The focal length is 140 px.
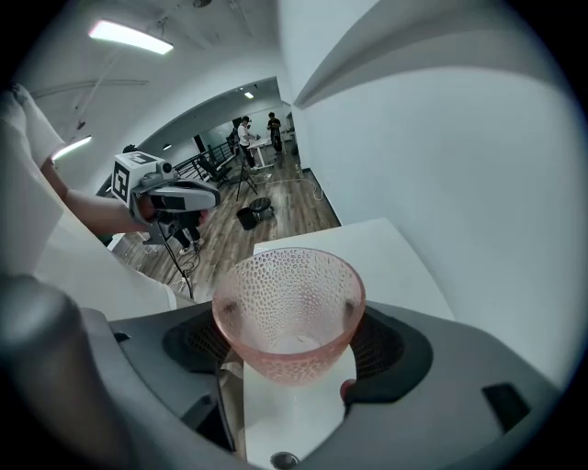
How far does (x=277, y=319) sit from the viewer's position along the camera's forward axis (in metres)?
0.103

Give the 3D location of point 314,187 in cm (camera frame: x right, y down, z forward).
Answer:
(44.8, -90.6, 263.9)

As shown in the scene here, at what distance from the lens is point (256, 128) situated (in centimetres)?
421.4

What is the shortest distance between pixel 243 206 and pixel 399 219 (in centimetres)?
263.8

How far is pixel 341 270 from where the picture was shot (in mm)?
84

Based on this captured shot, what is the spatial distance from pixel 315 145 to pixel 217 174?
2885 mm

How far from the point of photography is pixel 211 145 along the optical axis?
4.081 metres

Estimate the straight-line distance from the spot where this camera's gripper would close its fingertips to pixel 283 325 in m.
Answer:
0.025

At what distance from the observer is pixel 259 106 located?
3.743 m

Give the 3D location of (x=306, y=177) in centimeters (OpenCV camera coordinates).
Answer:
(33.8, -130.3, 308.8)

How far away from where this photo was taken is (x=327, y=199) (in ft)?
7.318

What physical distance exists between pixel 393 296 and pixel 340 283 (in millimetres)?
399

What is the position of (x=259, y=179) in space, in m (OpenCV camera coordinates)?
(-0.881, -1.490, 3.625)

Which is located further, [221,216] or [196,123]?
[196,123]

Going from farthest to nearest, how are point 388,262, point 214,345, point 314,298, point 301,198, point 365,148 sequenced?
point 301,198
point 365,148
point 388,262
point 314,298
point 214,345

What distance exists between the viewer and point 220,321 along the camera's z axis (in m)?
0.056

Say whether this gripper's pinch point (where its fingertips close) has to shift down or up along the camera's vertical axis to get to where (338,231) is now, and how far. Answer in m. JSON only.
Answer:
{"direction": "up", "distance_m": 0.062}

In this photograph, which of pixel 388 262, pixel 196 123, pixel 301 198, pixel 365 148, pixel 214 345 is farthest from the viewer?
pixel 196 123

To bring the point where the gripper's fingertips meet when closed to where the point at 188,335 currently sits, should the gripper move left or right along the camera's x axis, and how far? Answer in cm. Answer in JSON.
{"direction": "left", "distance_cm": 3.7}

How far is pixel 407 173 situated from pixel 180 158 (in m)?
6.268

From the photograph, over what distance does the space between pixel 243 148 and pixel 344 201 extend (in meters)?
3.997

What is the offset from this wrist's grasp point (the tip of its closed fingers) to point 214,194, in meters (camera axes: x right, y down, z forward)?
(-0.106, -0.111, 0.079)

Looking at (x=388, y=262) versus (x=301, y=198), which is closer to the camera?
(x=388, y=262)

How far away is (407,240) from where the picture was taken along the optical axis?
509 millimetres

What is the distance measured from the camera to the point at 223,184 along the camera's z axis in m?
4.081

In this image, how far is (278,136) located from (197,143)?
115.22 inches

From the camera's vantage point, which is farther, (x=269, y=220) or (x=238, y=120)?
(x=238, y=120)
